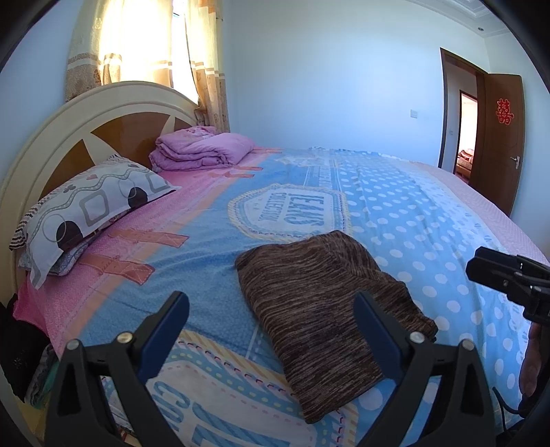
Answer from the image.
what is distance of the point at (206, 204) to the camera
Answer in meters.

It's 0.58 meters away.

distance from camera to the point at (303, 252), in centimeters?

Its depth is about 33 centimeters.

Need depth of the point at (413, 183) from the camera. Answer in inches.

Looks like 29 inches.

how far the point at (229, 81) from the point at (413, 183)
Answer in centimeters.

Estimated: 204 centimeters.

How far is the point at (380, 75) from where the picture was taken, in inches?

Around 60 inches.

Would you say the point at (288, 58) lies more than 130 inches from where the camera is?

No.

